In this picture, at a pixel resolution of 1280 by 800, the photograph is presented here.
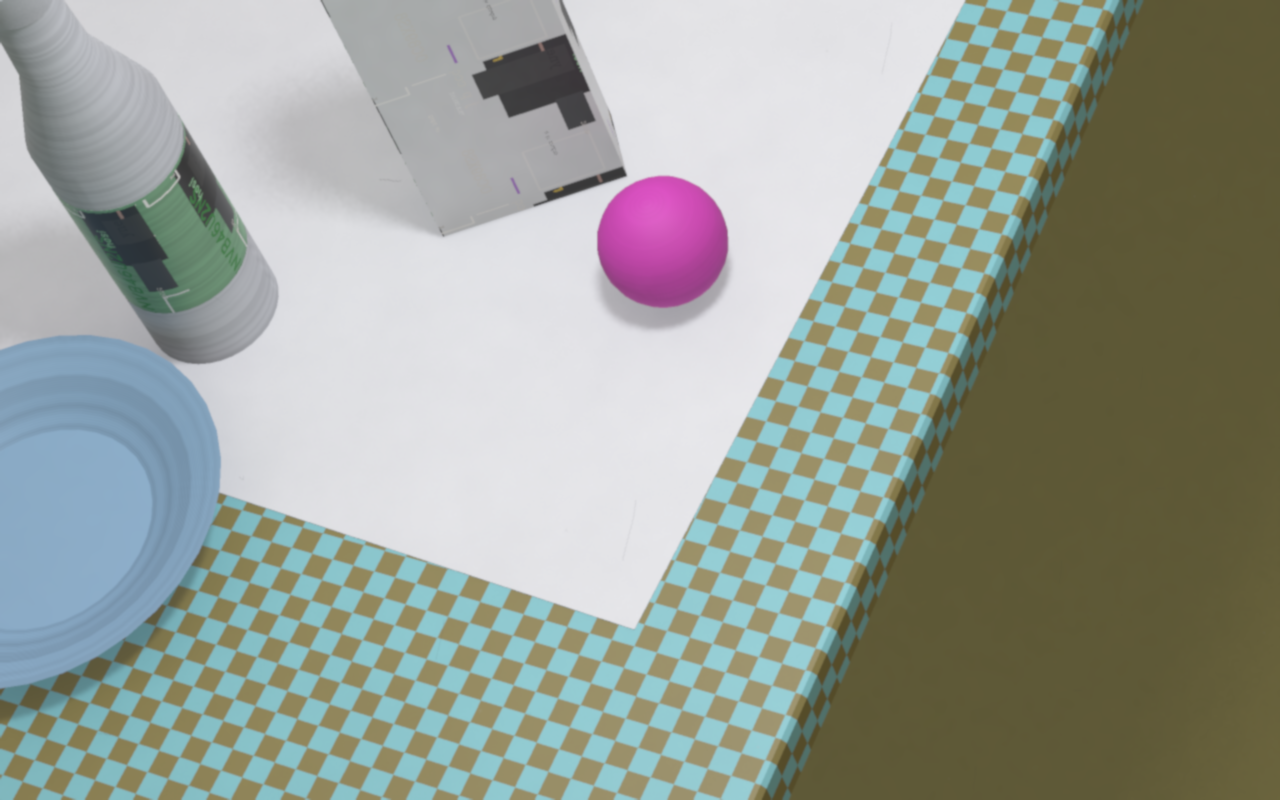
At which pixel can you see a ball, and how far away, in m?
(662, 241), 1.349 m

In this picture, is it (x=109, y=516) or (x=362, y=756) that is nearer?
(x=362, y=756)

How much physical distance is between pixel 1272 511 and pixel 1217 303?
0.173 meters

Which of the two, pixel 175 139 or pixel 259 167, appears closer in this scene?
pixel 175 139

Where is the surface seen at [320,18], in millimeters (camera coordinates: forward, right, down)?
(1533, -148, -177)

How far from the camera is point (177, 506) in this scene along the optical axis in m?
1.387

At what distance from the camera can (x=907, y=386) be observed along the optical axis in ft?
4.399

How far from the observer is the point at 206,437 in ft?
4.562

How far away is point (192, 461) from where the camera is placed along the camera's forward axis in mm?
1392

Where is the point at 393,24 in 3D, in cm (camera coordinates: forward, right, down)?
(133.0, -9.9, -15.1)

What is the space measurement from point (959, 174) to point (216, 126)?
0.351 m

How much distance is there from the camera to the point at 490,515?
1358 millimetres

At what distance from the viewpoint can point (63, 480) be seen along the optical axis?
1.419 metres

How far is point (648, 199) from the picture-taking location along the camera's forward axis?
1355 mm

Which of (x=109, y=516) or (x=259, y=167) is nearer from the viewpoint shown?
(x=109, y=516)

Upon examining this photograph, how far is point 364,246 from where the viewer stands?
4.764 ft

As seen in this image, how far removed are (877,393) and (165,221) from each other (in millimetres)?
300

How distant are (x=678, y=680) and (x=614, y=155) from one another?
252mm
